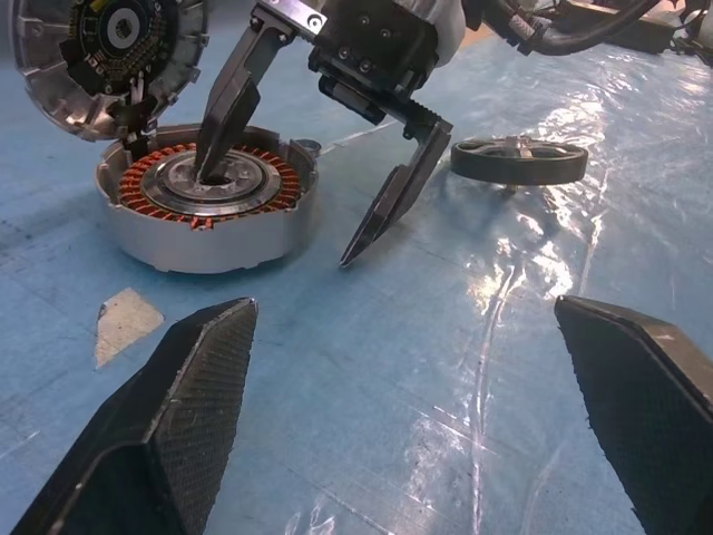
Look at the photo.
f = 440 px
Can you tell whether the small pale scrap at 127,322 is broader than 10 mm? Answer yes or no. Yes
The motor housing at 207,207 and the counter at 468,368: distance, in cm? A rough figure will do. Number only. 12
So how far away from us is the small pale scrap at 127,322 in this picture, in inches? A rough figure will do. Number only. 7
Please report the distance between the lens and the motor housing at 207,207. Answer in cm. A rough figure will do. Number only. 18
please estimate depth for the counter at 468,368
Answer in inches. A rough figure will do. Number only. 7
